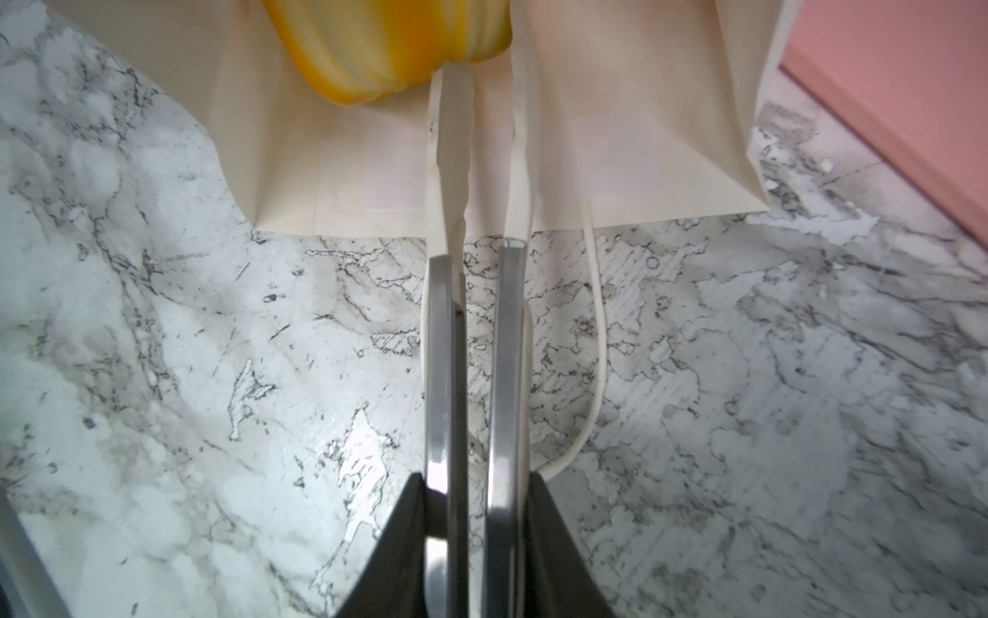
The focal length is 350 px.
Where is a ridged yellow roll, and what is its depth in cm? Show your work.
Location: (365, 48)
Opposite edges: (289, 52), (498, 52)
Apparent size = 498 − 289 = 209 px
Actual size ≈ 6.7 cm
Distance from the camera = focal length × actual size / apparent size = 350 × 6.7 / 209 = 11.2 cm
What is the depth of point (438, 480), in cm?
7.5
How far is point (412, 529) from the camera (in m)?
0.067
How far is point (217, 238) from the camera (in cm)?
16.8
